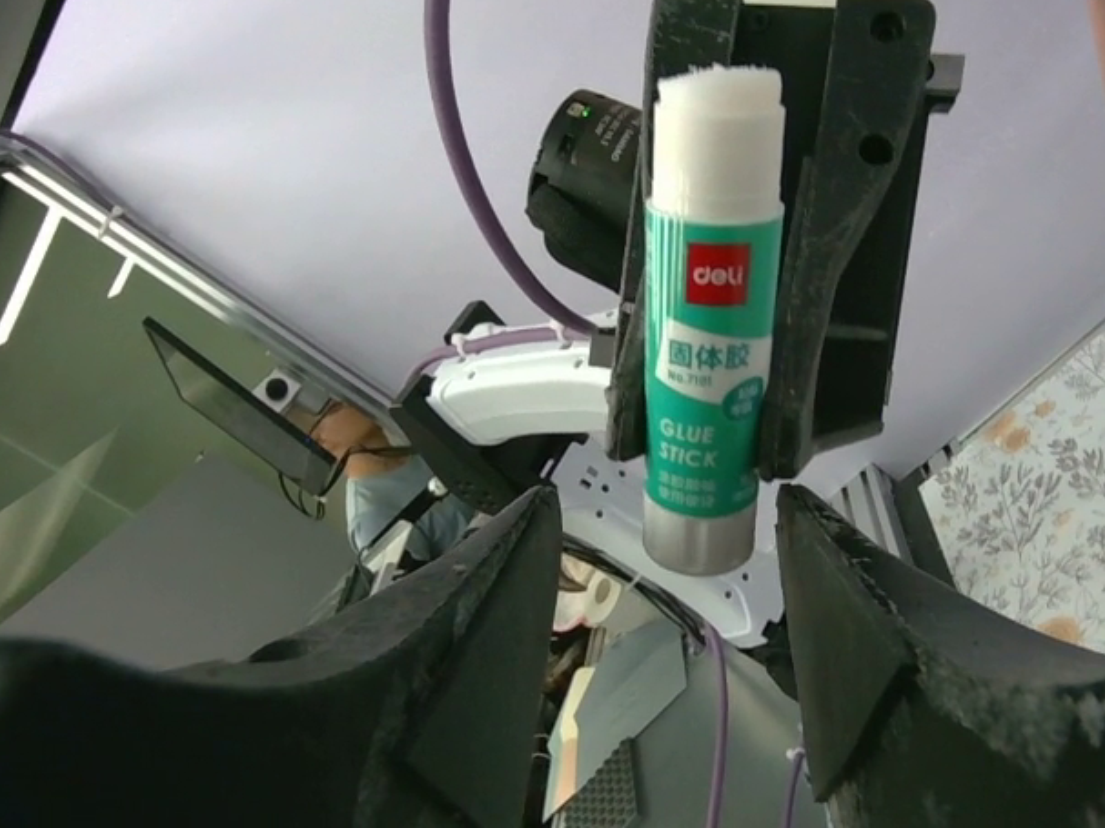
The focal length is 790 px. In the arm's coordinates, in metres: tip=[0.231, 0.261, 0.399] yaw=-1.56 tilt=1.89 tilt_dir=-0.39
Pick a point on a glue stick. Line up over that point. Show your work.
Glue stick: at (712, 355)
Spot straight below the gripper: below the image
Error right in the image ≈ 0.032 m
Error up in the image ≈ -0.024 m, ignoring height (the point only appears above the landing spot because of the viewpoint)
Image right, in the arm's axes = (cos(yaw), sin(yaw)) = (cos(-1.56), sin(-1.56)) = (0.011, -1.000)
Image up, in the arm's axes = (-sin(yaw), cos(yaw)) = (1.000, 0.011)
Move = error right · image right + error up · image up = 0.032 · (0.011, -1.000) + (-0.024) · (1.000, 0.011) = (-0.024, -0.032) m
Goal = tip + move = (0.231, 0.261) + (-0.024, -0.032) = (0.207, 0.229) m
Distance to move = √((-0.024)² + (-0.032)²) = 0.040 m
Lined up to begin with (within 0.02 m)? 0.040 ≥ 0.02, so no
